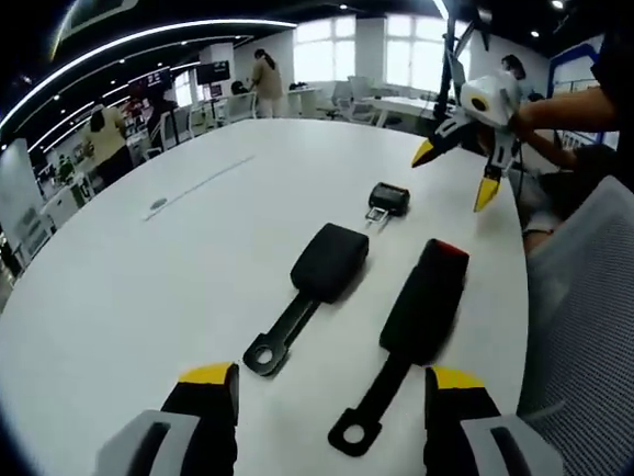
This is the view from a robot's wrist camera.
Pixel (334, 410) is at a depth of 0.129 m.
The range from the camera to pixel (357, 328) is 0.180 m.
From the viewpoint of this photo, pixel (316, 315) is 0.193 m away.
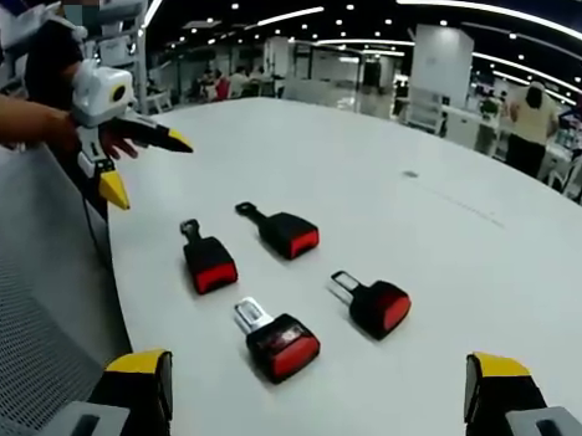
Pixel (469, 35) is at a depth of 3.385 m.
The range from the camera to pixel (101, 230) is 0.364 m.
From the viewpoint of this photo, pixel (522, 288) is 0.259 m away.
